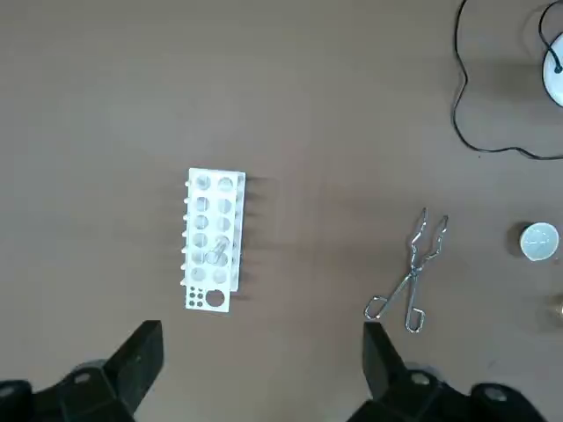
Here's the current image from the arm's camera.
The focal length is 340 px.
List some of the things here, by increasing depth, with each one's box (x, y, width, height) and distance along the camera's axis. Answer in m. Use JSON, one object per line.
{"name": "white plastic test tube rack", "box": [180, 168, 65, 144], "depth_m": 0.519}
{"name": "small white bowl", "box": [520, 222, 39, 39], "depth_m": 0.592}

